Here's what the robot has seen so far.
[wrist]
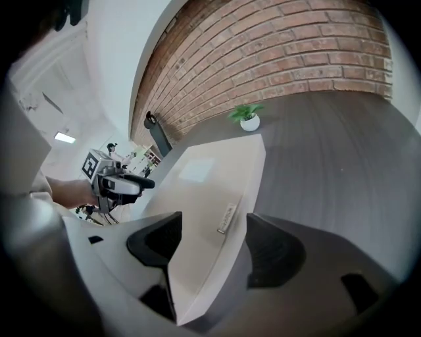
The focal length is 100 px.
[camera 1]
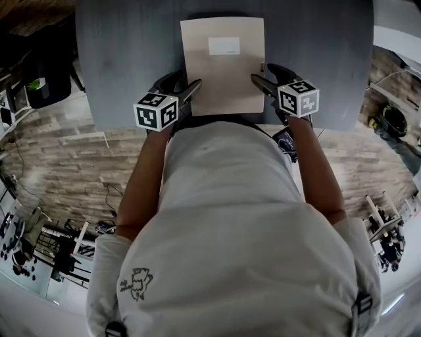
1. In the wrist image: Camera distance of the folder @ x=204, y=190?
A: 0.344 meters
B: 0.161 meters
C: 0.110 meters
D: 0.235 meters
B
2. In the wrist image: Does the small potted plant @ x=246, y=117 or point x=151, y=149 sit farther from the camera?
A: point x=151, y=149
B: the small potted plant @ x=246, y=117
A
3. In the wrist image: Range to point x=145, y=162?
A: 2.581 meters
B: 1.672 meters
B
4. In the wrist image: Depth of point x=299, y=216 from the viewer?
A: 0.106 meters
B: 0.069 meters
A
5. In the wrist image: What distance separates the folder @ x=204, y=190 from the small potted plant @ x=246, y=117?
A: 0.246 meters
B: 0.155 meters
A
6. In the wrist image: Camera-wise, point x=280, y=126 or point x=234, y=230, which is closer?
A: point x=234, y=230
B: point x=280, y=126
A
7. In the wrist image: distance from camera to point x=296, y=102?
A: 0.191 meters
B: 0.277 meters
B
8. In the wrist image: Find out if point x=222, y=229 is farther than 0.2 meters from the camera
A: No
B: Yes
A
